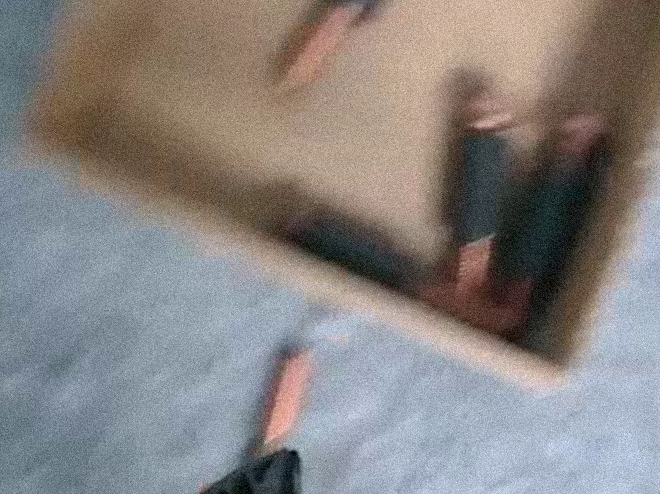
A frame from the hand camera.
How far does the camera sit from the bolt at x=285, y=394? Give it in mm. 255
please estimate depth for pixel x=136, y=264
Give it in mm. 266
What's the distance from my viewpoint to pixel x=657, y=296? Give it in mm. 265
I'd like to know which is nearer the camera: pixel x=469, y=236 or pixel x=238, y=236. pixel x=238, y=236
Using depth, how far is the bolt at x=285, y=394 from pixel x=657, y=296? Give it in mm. 123
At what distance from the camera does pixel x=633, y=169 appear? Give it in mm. 232
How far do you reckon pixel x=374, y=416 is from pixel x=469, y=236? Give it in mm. 64
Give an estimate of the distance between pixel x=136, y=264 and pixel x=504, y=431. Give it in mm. 128
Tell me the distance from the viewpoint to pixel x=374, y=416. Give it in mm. 261
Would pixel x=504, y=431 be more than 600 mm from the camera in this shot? no
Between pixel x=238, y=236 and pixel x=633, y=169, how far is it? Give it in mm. 110
